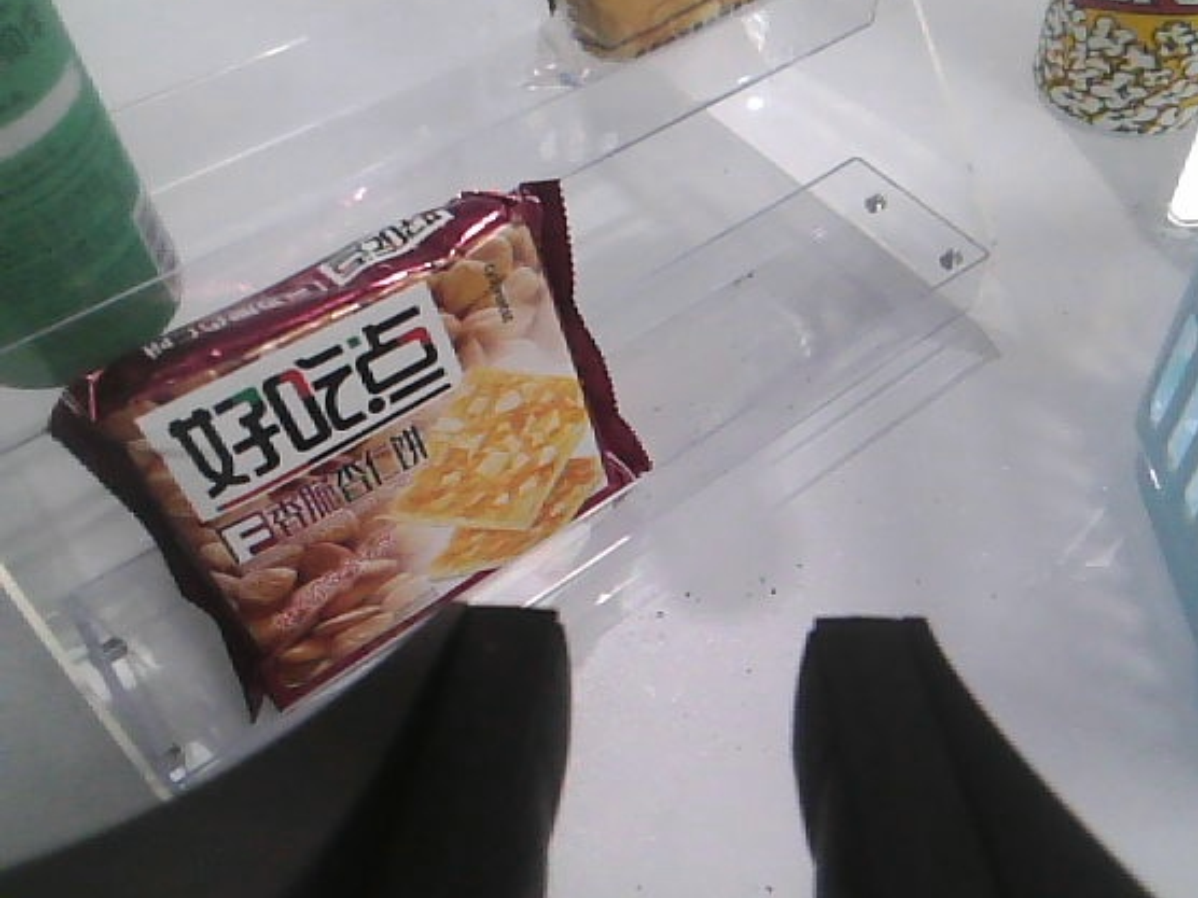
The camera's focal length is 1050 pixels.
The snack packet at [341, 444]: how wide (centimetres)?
13.3 cm.
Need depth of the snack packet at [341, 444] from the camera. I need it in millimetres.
290 mm.
